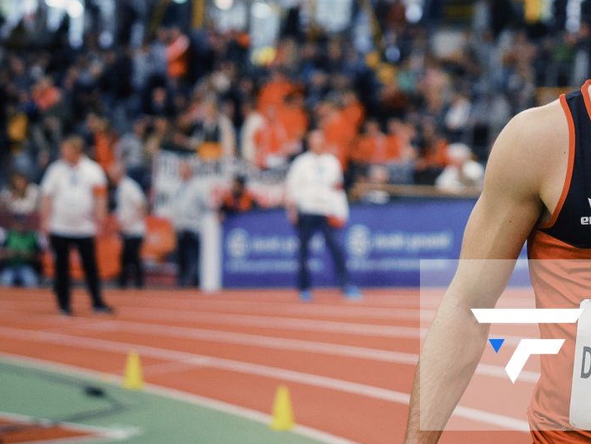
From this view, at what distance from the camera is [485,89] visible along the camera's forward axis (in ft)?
72.0

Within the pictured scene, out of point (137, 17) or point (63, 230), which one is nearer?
point (63, 230)

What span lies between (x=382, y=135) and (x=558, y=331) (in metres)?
16.7

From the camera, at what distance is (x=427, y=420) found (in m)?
2.71

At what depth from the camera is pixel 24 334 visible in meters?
14.3

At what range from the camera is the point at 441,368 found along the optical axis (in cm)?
273

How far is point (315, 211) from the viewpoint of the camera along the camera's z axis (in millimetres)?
15714

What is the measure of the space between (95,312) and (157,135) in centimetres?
462

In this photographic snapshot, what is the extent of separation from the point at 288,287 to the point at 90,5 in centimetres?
1463

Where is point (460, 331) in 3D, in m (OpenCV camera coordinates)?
(0.33, 0.22, 2.74)

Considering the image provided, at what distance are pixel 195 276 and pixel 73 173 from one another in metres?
4.53

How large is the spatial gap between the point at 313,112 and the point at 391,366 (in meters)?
10.8

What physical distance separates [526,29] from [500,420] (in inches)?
666

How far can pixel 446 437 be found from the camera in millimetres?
8581

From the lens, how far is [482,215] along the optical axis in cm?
272

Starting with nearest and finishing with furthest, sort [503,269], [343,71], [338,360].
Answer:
1. [503,269]
2. [338,360]
3. [343,71]

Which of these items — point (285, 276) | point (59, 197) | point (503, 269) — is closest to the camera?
point (503, 269)

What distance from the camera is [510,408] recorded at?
9722 millimetres

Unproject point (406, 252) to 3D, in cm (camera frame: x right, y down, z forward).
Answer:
(136, 37, 1680)

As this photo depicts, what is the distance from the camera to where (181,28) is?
27616mm

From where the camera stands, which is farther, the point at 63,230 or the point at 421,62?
the point at 421,62

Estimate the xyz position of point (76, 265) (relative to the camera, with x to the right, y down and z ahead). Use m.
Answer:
(-3.12, 0.61, 20.15)

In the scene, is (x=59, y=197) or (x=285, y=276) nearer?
(x=59, y=197)
